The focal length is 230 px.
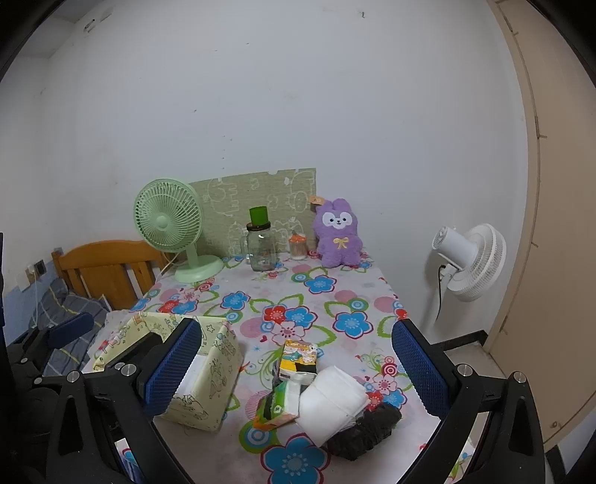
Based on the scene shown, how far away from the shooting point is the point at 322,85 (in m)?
0.58

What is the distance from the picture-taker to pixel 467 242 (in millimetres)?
609

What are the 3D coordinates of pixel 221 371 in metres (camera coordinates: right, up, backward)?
(-0.103, -0.159, -0.274)

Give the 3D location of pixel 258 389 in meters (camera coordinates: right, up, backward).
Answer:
(-0.058, -0.207, -0.307)

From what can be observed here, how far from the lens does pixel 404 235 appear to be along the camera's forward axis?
0.79 meters

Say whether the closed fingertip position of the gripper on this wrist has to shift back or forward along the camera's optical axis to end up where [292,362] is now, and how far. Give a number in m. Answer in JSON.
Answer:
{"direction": "forward", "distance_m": 0.156}

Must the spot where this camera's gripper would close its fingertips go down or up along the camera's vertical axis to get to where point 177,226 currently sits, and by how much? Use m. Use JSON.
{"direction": "up", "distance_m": 0.111}

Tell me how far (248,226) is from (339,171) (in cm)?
34.2

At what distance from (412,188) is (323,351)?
64.6cm

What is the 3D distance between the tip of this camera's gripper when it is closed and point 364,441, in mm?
208

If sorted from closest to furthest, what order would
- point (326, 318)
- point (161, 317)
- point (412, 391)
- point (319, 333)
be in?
point (412, 391) → point (161, 317) → point (319, 333) → point (326, 318)

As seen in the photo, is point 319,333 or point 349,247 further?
point 349,247

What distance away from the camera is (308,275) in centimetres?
63.9

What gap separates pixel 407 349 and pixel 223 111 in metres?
0.79

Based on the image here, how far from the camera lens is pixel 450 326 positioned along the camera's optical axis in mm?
984

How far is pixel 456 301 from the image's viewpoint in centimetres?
92.1

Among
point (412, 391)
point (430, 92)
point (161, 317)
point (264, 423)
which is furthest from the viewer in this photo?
point (430, 92)

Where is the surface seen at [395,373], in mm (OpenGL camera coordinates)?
(158, -189, -306)

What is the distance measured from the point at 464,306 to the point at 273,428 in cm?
114.0

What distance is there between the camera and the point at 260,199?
743 millimetres

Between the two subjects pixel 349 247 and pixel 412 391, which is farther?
pixel 349 247

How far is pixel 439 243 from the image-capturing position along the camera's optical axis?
2.116 feet

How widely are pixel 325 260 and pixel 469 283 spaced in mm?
486

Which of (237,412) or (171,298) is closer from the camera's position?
(237,412)

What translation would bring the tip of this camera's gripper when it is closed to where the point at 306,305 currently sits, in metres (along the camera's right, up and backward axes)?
(0.023, -0.077, -0.379)

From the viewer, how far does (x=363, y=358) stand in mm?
348

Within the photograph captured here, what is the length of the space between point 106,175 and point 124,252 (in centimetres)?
34.1
